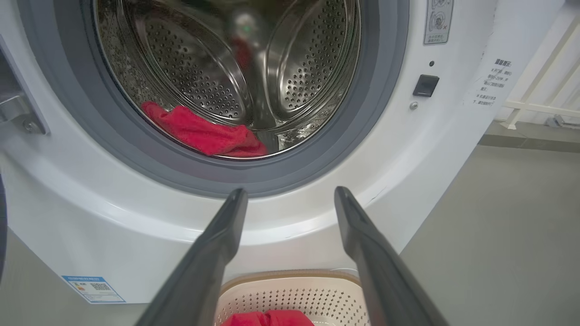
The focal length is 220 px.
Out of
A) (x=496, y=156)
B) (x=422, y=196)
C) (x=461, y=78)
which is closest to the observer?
(x=461, y=78)

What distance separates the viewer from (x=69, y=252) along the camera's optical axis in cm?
31.4

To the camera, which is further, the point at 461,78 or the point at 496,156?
the point at 496,156

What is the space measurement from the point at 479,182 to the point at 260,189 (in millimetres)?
1207

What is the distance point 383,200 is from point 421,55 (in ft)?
0.594

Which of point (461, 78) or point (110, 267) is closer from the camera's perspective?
point (461, 78)

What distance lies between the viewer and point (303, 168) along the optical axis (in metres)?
0.300

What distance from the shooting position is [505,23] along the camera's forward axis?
173mm

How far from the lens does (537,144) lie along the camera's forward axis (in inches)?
48.34

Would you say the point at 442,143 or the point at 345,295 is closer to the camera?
the point at 442,143

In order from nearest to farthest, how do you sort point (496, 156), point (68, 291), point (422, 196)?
point (422, 196)
point (68, 291)
point (496, 156)

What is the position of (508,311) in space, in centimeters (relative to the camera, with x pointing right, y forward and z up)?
(59.3, 56.6, -37.3)

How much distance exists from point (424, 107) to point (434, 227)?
675mm

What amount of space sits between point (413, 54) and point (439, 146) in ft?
0.349

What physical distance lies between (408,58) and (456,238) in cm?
76.0

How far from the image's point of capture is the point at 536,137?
121.7 cm

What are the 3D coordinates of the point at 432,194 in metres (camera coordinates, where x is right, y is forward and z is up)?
(0.185, 0.286, -0.026)

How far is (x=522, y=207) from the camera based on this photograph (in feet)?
3.139

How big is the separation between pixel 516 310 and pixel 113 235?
0.954 m

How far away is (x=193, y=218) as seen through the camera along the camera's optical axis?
0.330 m

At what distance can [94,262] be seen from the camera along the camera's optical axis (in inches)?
13.17

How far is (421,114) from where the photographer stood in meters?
0.245

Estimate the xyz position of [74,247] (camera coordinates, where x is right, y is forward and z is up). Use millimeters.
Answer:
(-315, 308, -107)
